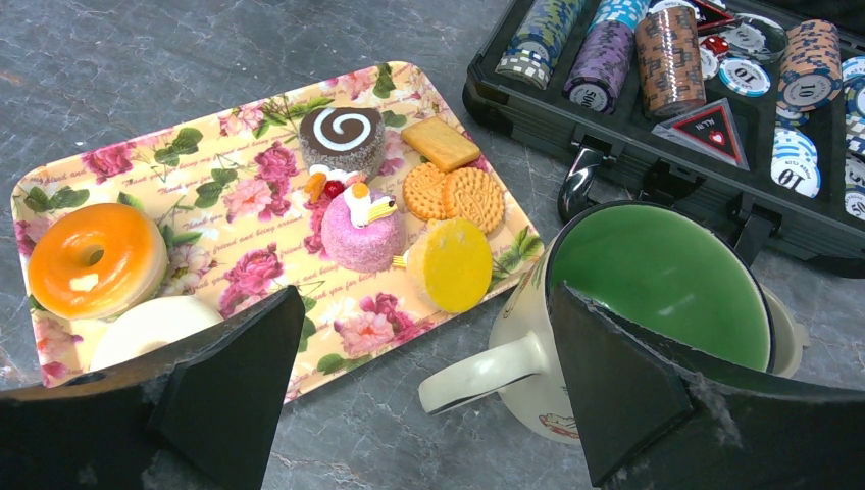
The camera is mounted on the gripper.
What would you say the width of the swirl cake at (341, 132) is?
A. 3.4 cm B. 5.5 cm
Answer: B
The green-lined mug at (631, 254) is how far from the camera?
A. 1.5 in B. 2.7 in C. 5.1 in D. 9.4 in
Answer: D
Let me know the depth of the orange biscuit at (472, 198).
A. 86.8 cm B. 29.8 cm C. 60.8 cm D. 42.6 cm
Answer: B
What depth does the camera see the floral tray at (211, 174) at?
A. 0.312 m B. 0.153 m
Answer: A
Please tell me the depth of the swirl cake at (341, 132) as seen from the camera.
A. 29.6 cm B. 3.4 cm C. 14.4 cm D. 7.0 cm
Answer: A
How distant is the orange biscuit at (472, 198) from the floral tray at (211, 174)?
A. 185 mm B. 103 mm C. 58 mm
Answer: A
